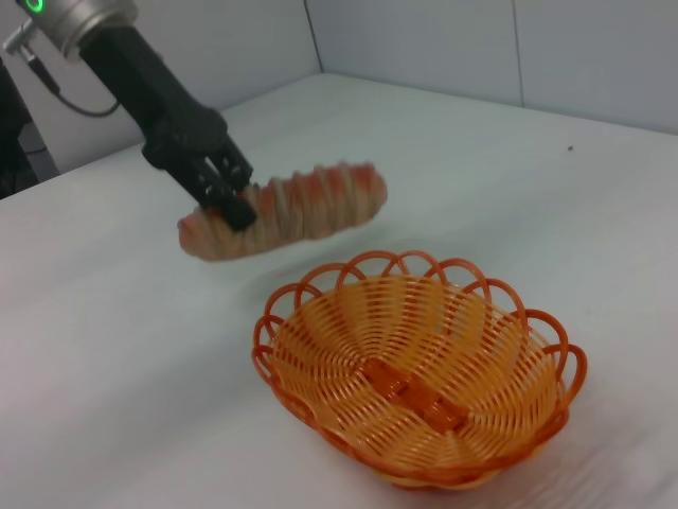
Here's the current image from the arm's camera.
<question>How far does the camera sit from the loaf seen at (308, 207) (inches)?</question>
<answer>16.4 inches</answer>
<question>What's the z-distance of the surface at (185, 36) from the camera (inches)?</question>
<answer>34.1 inches</answer>
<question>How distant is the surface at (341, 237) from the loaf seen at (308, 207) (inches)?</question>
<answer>3.7 inches</answer>
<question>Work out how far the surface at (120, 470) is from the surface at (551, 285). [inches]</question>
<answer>10.4 inches</answer>
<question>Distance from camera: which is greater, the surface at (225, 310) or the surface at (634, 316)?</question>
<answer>the surface at (225, 310)</answer>
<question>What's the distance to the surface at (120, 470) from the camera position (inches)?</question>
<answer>13.4 inches</answer>
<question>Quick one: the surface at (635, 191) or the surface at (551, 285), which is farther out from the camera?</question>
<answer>the surface at (635, 191)</answer>
